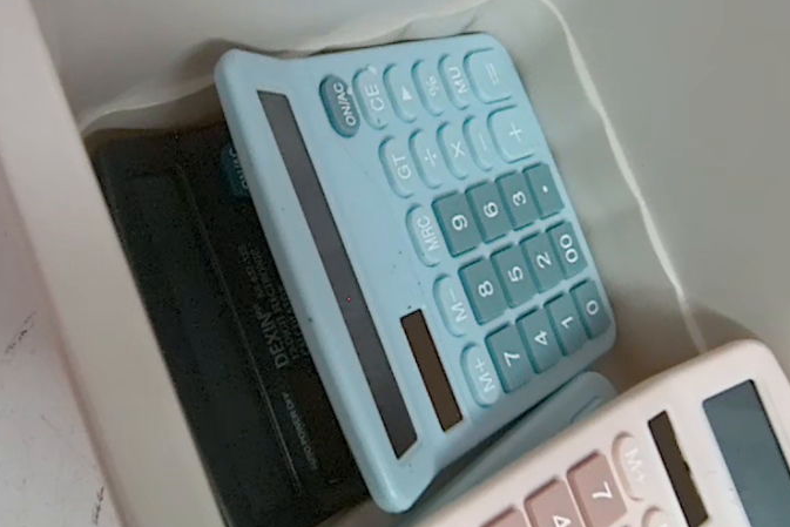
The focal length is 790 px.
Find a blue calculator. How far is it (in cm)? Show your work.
Pixel: (419, 217)
Edges: (352, 50), (500, 428)
Size in the image = sqrt((500 - 352)**2 + (428 - 50)**2) = 406 px
Physical size ~ 11.2 cm
Distance from the camera = focal length * physical size / size in the image = 790 * 11.2 / 406 = 21.8 cm
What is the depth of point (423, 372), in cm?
21.7
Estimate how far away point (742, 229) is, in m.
0.251
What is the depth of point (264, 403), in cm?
21.7
